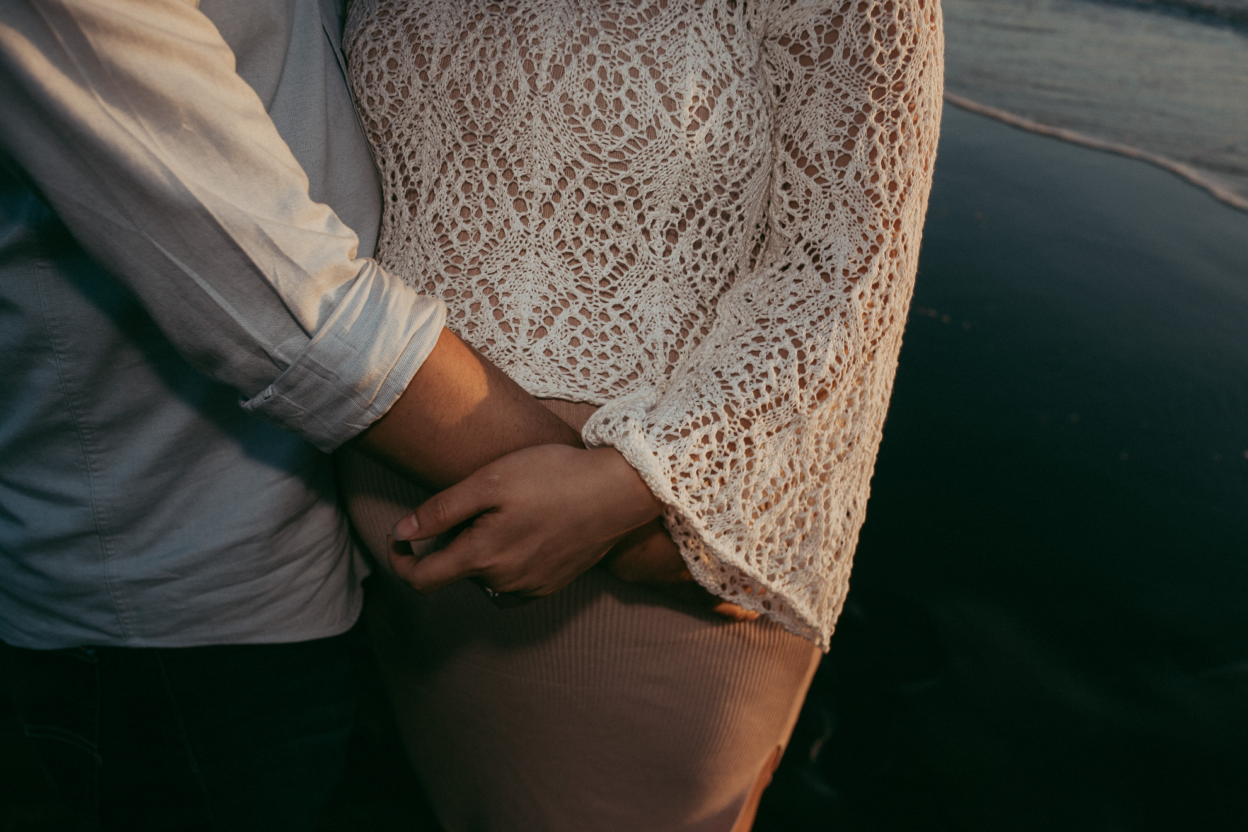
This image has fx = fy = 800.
In camera coordinates, the shirt cuff has a depth of 499 millimeters.
